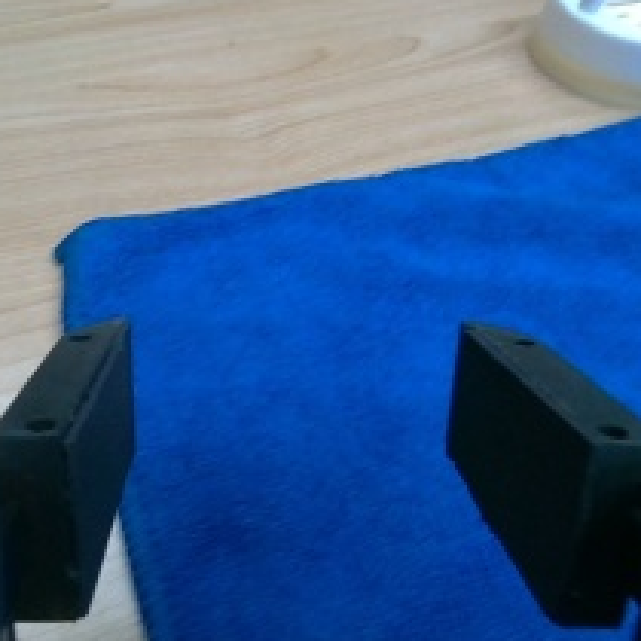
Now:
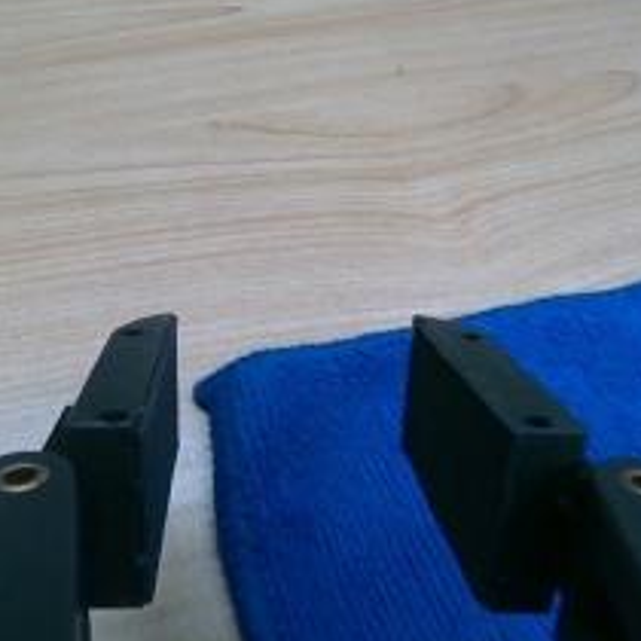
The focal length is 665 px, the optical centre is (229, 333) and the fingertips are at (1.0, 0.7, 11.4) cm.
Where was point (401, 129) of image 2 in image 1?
[227, 83]
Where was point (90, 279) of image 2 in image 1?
out of view
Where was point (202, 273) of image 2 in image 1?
[66, 182]
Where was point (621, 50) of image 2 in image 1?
[410, 22]
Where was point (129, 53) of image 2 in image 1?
[17, 40]
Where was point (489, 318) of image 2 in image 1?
[277, 198]
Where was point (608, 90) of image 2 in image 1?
[395, 49]
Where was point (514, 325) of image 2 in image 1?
[294, 200]
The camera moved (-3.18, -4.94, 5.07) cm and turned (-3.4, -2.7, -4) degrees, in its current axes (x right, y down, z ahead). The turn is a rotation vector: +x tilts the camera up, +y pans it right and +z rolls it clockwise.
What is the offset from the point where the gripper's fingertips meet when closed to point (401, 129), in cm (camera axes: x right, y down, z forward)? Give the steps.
Same point in image 1: (227, 83)
Lens distortion: small
Without the rotation = (227, 83) rotated by (3.4, 2.7, 4) degrees = (278, 38)
Disparity in x = 278 - 401 = -123 px
Pixels from centre = 278 - 229 = 49 px
Depth = (focal length * move right - pixels from centre * move ahead) / disparity = (665 * (-3.18) - 49 * 5.07) / (-123) = (-2114.7 - 248.43) / (-123) = -2363.13 / (-123) = 19.2 cm
Right of the camera = (x - centre x) * depth / focal length = (401 - 229) * 19.2 / 665 = 5.0 cm
Down from the camera = (y - centre y) * depth / focal length = (129 - 333) * 19.2 / 665 = -5.9 cm
Offset = (right, down, depth) - fingertips = (5.0, -5.9, 19.2) - (1.0, 0.7, 11.4) = (4.0, -6.6, 7.8) cm
Would closing now pinch that exact spot? no
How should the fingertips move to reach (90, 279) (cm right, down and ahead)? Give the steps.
Same point in image 1: out of view, so can't triangulate
Depth by eye ~ 15.7 cm
Right of the camera = (x - centre x) * depth / focal length = (90 - 229) * 15.7 / 665 = -3.3 cm
Down from the camera = (y - centre y) * depth / focal length = (279 - 333) * 15.7 / 665 = -1.3 cm
Offset = (right, down, depth) - fingertips = (-3.3, -1.3, 15.7) - (1.0, 0.7, 11.4) = (-4.3, -2.0, 4.3) cm
Would closing now pinch that exact spot? no
